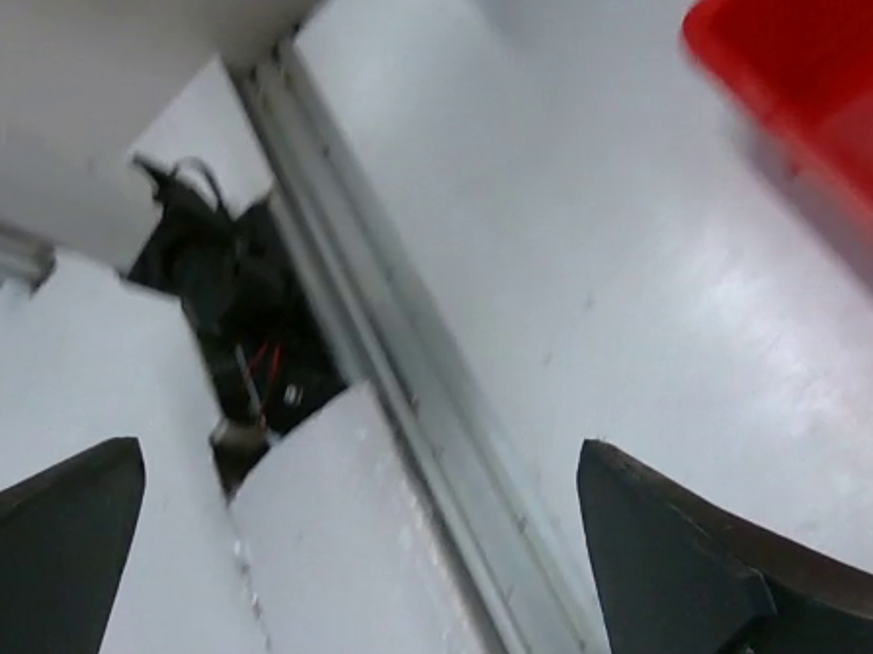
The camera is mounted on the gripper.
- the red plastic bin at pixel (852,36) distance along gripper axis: 30 cm
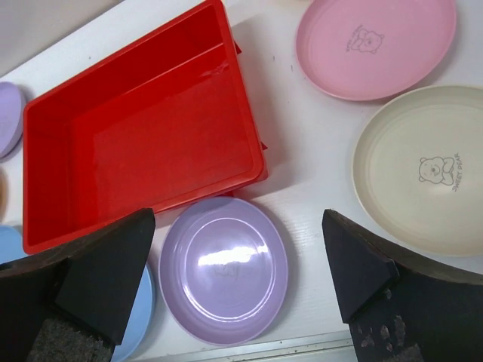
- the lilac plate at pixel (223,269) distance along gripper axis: 9 cm
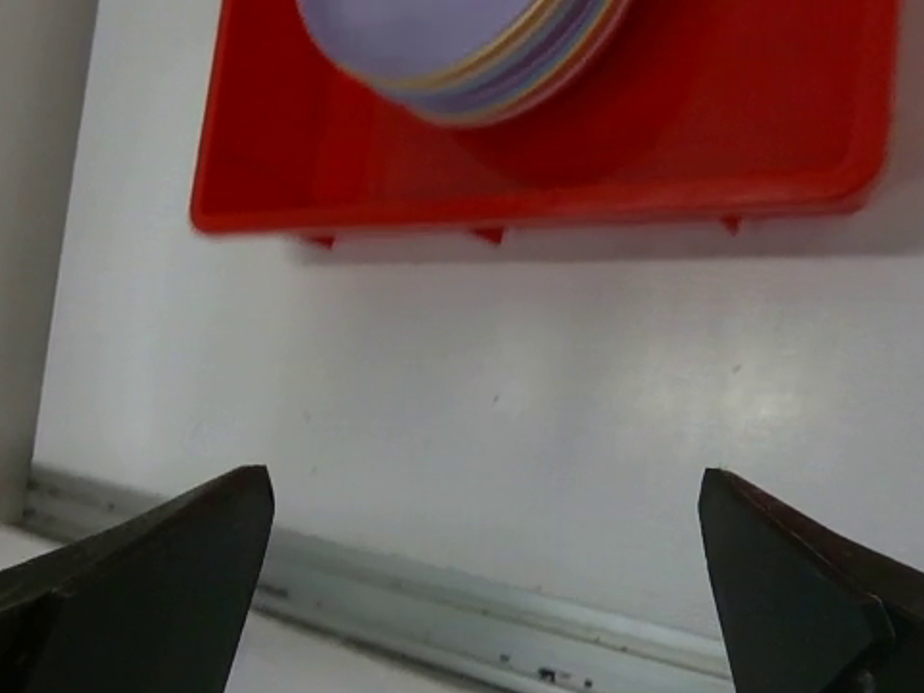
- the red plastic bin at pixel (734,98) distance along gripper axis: 29 cm
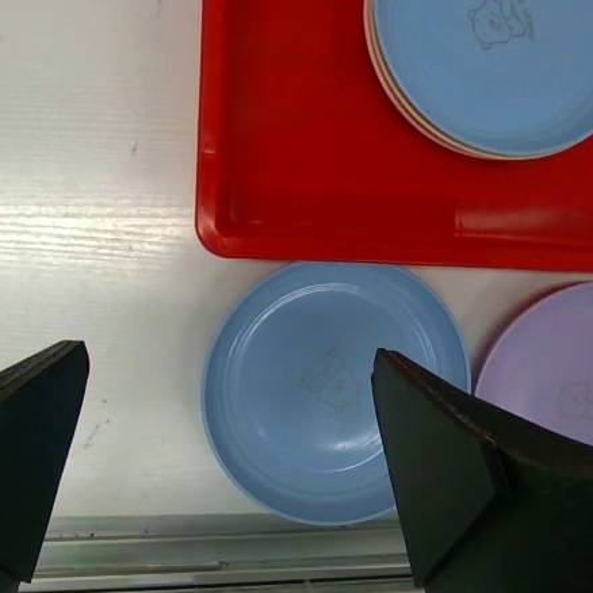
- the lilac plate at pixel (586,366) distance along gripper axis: 15 cm
